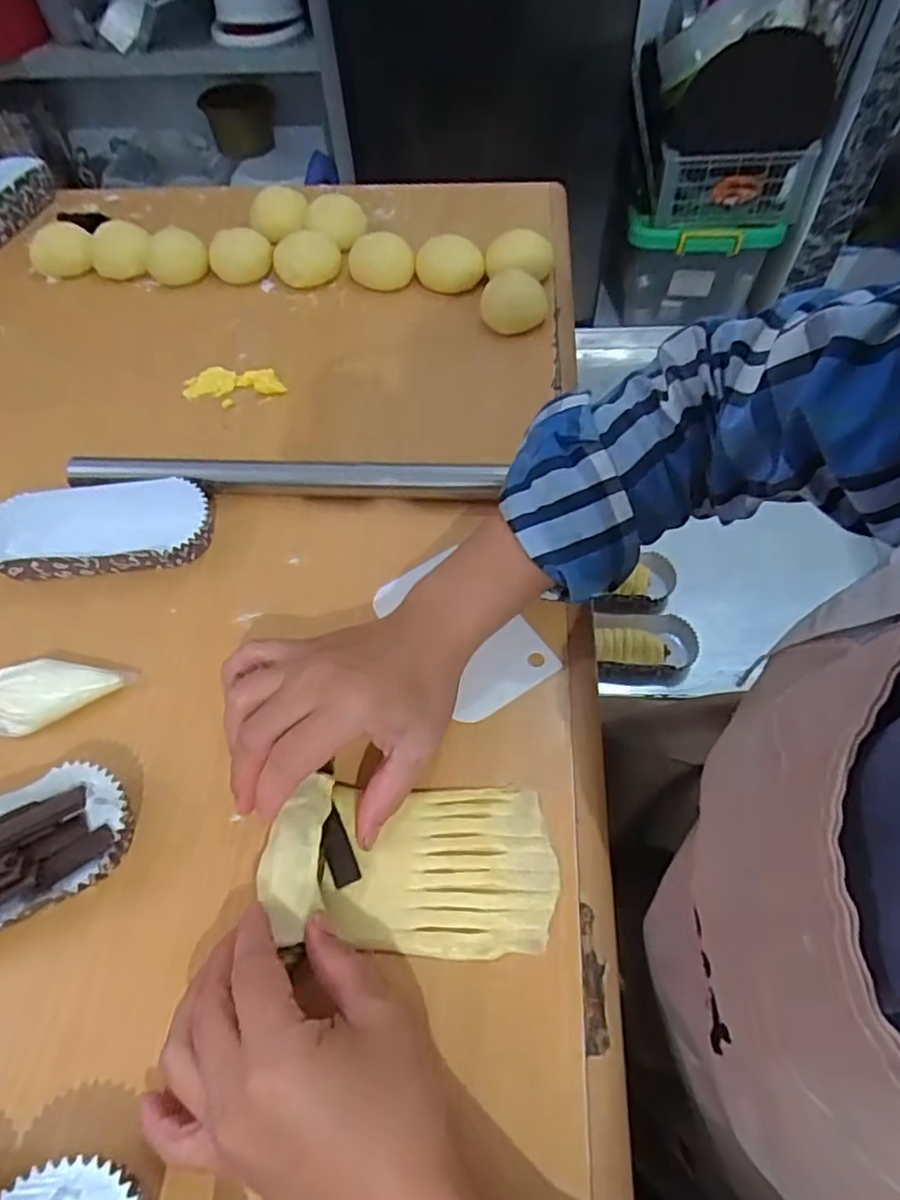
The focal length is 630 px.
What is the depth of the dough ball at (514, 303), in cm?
54.4
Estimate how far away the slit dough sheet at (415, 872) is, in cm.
30.9
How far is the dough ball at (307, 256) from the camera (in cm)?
59.1
